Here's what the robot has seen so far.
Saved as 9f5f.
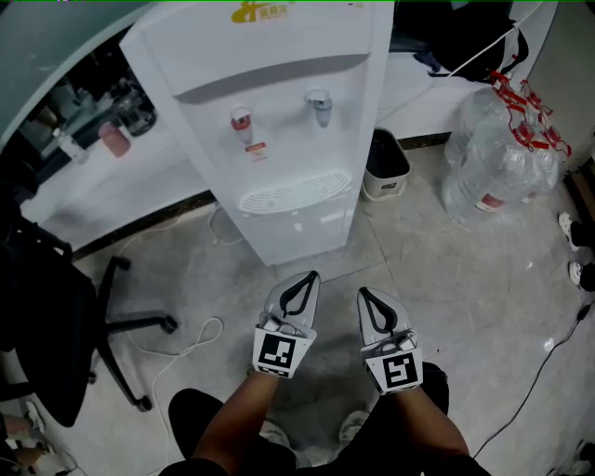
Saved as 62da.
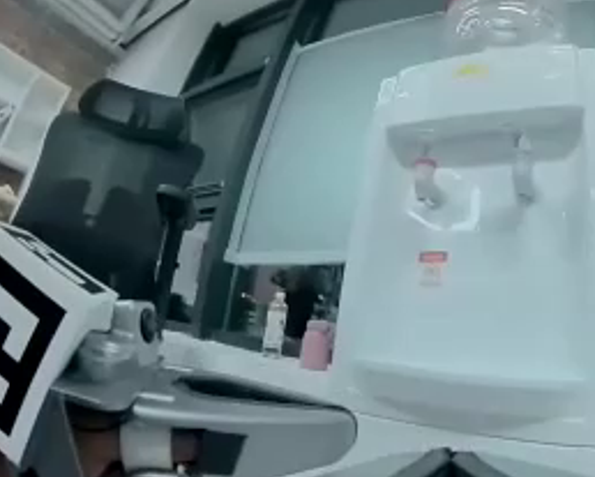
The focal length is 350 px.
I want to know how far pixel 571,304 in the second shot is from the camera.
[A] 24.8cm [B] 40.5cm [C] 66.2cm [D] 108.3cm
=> A
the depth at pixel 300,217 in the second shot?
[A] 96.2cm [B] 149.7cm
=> B
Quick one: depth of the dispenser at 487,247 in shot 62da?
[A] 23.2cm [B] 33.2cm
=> B
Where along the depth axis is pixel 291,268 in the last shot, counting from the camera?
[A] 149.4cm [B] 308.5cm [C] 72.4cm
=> A
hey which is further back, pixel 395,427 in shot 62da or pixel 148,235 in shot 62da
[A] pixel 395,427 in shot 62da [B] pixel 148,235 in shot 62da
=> B
